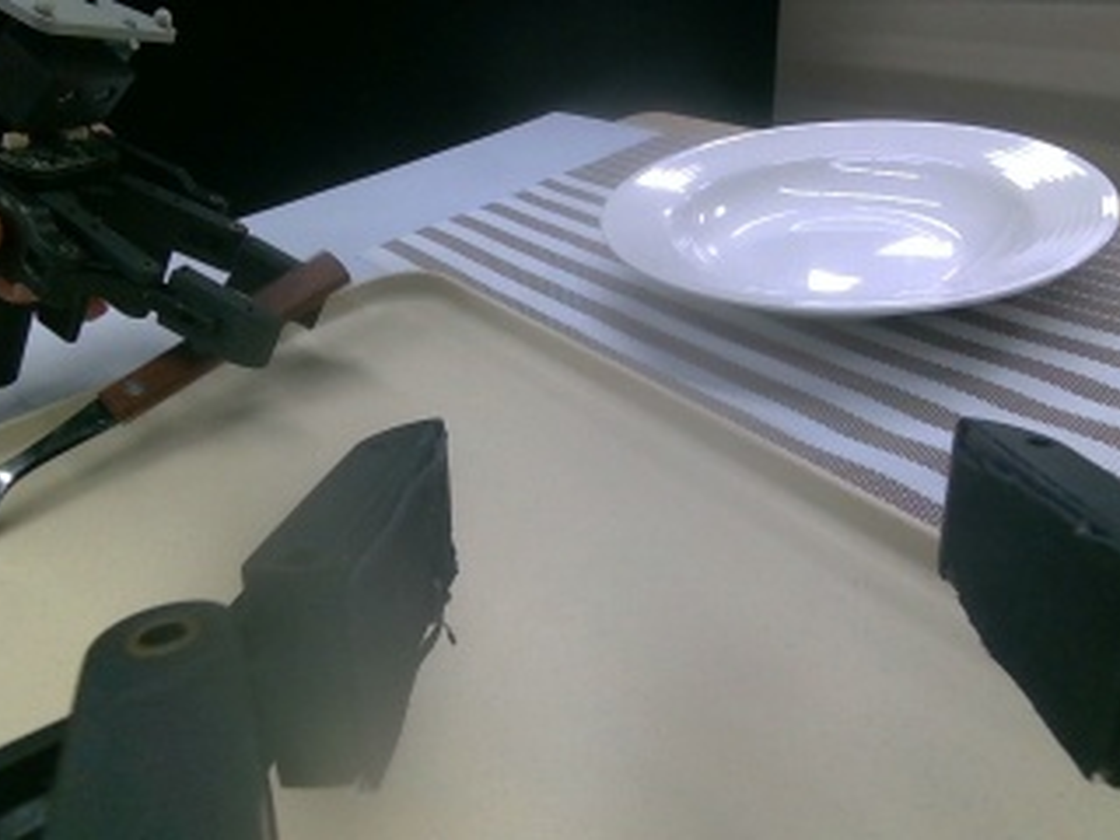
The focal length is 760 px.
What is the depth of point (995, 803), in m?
0.15
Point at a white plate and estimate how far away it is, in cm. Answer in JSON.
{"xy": [880, 218], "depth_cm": 37.1}
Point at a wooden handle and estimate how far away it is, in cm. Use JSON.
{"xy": [299, 292], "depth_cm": 30.3}
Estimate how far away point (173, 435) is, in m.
0.29
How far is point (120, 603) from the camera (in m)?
0.22
